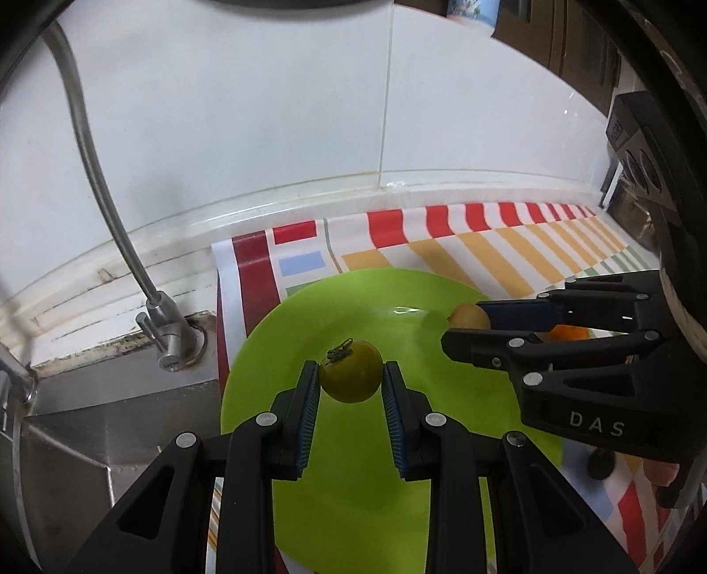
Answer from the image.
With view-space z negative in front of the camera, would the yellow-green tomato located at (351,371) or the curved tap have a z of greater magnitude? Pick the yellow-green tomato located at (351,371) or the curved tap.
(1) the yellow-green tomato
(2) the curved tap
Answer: 2
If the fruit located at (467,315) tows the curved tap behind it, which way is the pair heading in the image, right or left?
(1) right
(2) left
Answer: 1
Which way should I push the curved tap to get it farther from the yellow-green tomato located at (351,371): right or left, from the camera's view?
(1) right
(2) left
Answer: 2
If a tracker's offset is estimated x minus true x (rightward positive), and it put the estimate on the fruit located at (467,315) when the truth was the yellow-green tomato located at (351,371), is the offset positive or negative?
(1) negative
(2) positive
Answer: 2
